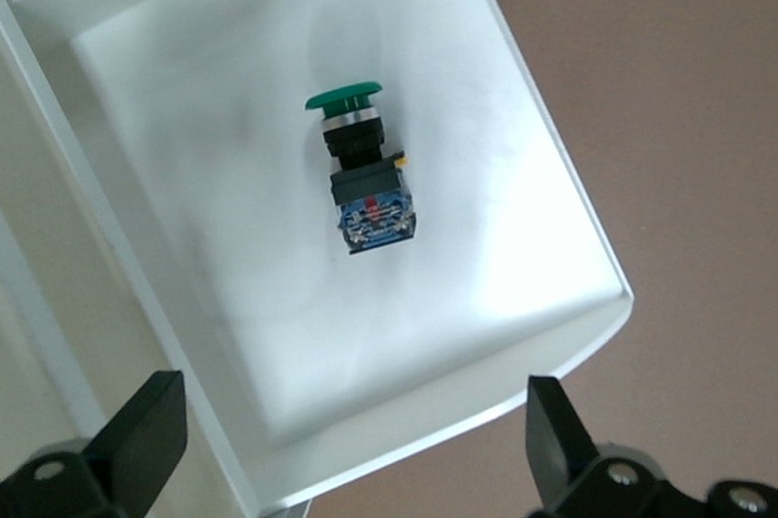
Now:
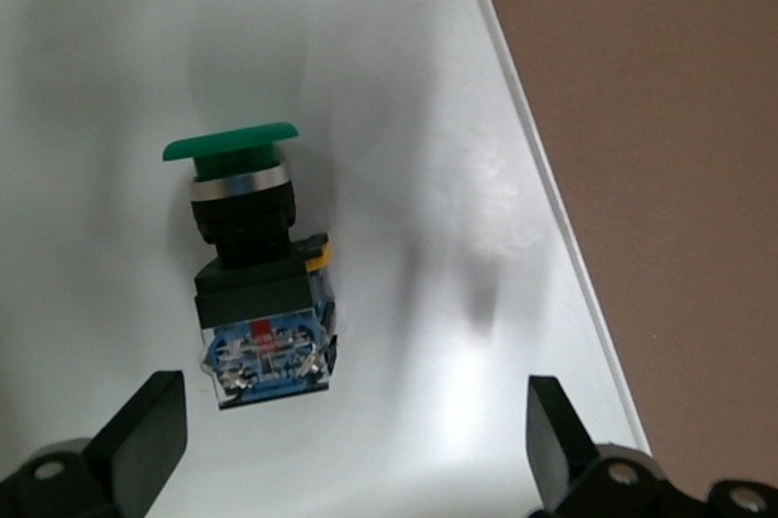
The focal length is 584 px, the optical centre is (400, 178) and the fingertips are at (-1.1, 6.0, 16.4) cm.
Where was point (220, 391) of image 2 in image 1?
[349, 243]
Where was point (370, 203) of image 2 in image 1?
[428, 129]
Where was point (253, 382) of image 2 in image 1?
[368, 236]
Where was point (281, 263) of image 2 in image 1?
[379, 163]
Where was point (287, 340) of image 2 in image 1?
[387, 209]
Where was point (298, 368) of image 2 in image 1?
[394, 226]
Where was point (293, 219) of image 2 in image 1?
[383, 140]
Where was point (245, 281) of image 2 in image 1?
[359, 176]
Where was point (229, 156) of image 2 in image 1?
[341, 102]
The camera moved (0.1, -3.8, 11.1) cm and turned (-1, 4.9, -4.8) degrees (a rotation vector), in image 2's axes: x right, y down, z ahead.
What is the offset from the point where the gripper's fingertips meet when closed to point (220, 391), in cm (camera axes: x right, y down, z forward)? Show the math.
In image 1: (349, 243)
Lens distortion: small
Without the rotation = (349, 243) rotated by (1, -4.9, 4.8) degrees = (293, 227)
Shift in y = 227 - 391 = -164 px
Pixels from centre = 227 - 178 = 49 px
Depth = (focal length * move down - pixels from centre * move ahead) / shift = (584 * (-3.8) - 49 * 11.1) / (-164) = (-2219.2 - 543.9) / (-164) = -2763.1 / (-164) = 16.8 cm
Right of the camera = (x - centre x) * depth / focal length = (220 - 400) * 16.8 / 584 = -5.2 cm
Down from the camera = (y - centre y) * depth / focal length = (391 - 178) * 16.8 / 584 = 6.1 cm
Offset = (right, down, depth) - fingertips = (-5.2, 6.1, 16.8) - (-1.1, 6.0, 16.4) = (-4.1, 0.1, 0.4) cm
Between the fingers? maybe
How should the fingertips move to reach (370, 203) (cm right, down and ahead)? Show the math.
In image 1: (428, 129)
Lens distortion: small
Without the rotation = (428, 129) rotated by (1, -4.9, 4.8) degrees = (383, 119)
Shift in y = 119 - 203 = -84 px
Pixels from centre = 119 - 178 = -59 px
Depth = (focal length * move down - pixels from centre * move ahead) / shift = (584 * (-3.8) - (-59) * 11.1) / (-84) = (-2219.2 - (-654.9)) / (-84) = -1564.3 / (-84) = 18.6 cm
Right of the camera = (x - centre x) * depth / focal length = (370 - 400) * 18.6 / 584 = -1.0 cm
Down from the camera = (y - centre y) * depth / focal length = (203 - 178) * 18.6 / 584 = 0.8 cm
Offset = (right, down, depth) - fingertips = (-1.0, 0.8, 18.6) - (-1.1, 6.0, 16.4) = (0.1, -5.2, 2.2) cm
Between the fingers? no
